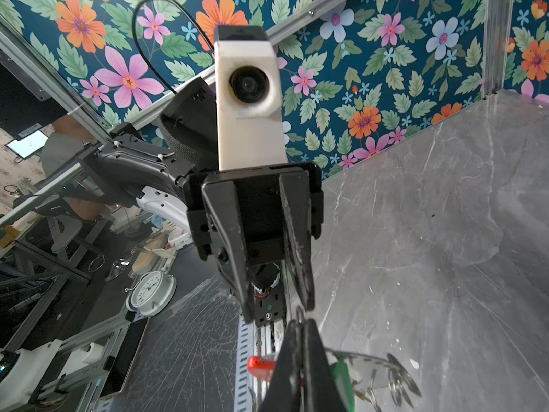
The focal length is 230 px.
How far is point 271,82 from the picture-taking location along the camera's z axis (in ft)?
0.451

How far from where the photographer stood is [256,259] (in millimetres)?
180

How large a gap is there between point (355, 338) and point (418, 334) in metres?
0.101

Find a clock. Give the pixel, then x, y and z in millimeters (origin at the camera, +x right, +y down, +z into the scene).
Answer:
[151, 290], at (-341, 224, 708)

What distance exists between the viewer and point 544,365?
10.07 inches

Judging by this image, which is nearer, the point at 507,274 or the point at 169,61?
the point at 507,274

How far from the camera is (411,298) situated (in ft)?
1.259

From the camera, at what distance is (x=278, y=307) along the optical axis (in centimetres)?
50.7

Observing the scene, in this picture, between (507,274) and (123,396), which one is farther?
(123,396)

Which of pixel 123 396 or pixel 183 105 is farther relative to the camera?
pixel 123 396

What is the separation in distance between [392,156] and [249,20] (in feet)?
1.607

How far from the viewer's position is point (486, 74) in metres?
0.599

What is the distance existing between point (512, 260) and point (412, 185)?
23.9cm

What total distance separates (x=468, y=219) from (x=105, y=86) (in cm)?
86.3

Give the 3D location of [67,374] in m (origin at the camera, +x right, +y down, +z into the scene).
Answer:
(-0.562, 0.432, 0.726)

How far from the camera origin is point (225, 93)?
0.462 feet

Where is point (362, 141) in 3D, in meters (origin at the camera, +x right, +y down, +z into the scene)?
(0.293, -0.197, 0.726)

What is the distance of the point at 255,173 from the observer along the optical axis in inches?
6.52
